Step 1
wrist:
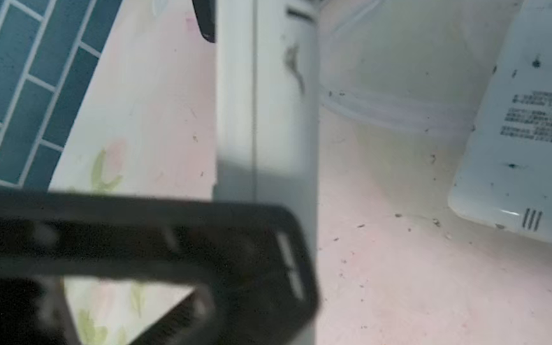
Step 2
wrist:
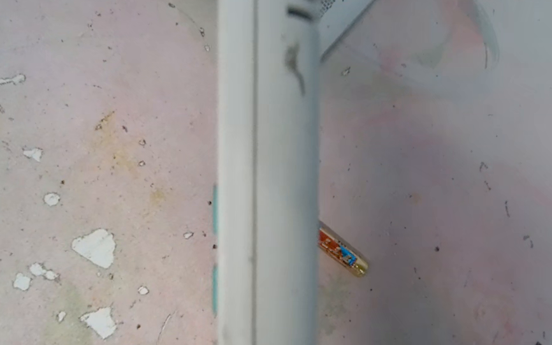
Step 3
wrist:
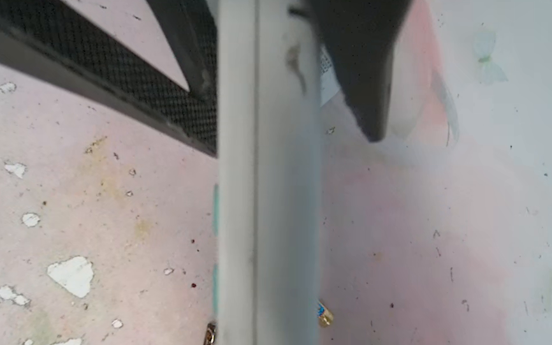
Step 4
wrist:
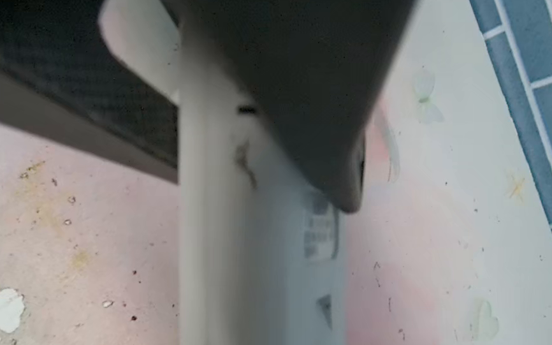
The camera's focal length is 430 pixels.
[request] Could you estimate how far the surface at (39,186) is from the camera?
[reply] Along the camera's viewing axis, the surface at (39,186) is 207 millimeters out.
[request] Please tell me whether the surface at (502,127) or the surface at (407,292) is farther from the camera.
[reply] Of the surface at (502,127) and the surface at (407,292), the camera is farther from the surface at (502,127).
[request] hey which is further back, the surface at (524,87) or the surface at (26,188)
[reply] Comparing the surface at (524,87) with the surface at (26,188), the object at greater depth is the surface at (524,87).
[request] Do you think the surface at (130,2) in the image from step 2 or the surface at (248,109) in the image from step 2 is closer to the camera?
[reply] Measured from the camera, the closer of the surface at (130,2) in the image from step 2 and the surface at (248,109) in the image from step 2 is the surface at (248,109) in the image from step 2.
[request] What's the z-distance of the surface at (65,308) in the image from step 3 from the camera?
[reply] The camera's distance to the surface at (65,308) in the image from step 3 comes out to 201 millimeters.
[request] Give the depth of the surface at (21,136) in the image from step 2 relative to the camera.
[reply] The scene depth at the surface at (21,136) in the image from step 2 is 218 millimeters.
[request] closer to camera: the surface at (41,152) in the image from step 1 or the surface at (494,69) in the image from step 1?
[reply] Looking at the surface at (41,152) in the image from step 1 and the surface at (494,69) in the image from step 1, what sits nearer the lens is the surface at (494,69) in the image from step 1.
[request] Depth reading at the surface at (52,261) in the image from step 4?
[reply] In camera coordinates, the surface at (52,261) in the image from step 4 has a depth of 204 millimeters.
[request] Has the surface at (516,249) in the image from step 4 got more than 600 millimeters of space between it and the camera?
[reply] No.
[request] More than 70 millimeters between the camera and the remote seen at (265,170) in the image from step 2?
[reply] No.
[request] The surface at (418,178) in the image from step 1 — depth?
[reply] Seen from the camera, the surface at (418,178) in the image from step 1 lies at a depth of 247 millimeters.
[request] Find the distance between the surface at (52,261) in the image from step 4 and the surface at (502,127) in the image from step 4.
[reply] A straight line from the surface at (52,261) in the image from step 4 to the surface at (502,127) in the image from step 4 would be 425 millimeters long.
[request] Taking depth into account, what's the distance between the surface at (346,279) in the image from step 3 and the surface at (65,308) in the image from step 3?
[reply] The distance separating the surface at (346,279) in the image from step 3 and the surface at (65,308) in the image from step 3 is roughly 167 millimeters.
